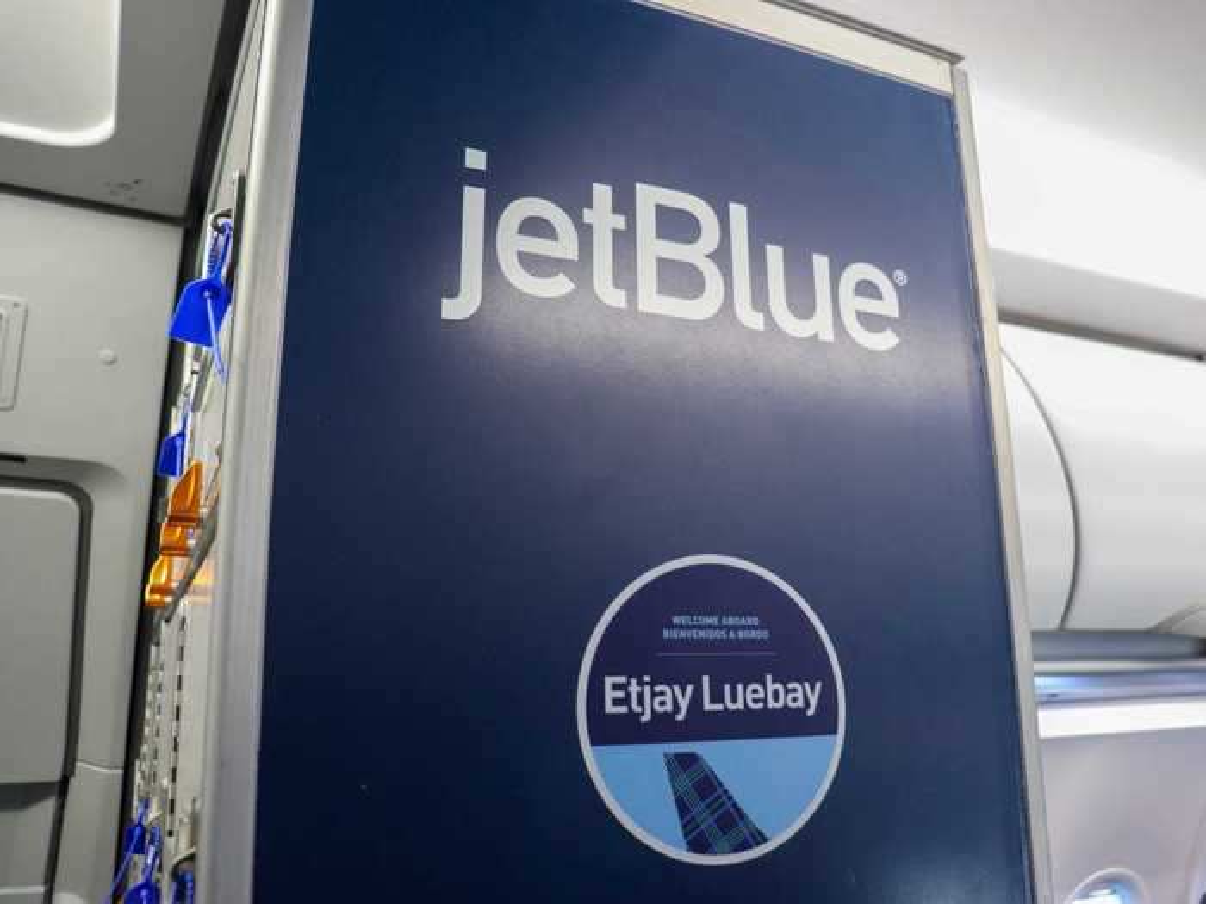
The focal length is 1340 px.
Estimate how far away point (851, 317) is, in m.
1.293
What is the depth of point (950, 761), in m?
1.230
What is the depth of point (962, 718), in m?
1.246
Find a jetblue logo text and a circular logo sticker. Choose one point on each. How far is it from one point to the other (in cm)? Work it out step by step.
Jetblue logo text: pixel (652, 248), depth ≈ 121.5 cm
Circular logo sticker: pixel (712, 708), depth ≈ 114.7 cm
Offset across the image ≈ 40.8 cm
Depth offset = 121.5 - 114.7 = 6.8 cm
Straight-line distance = sqrt(offset across the image^2 + depth offset^2) = sqrt(40.8^2 + 6.8^2) = 41.4 cm
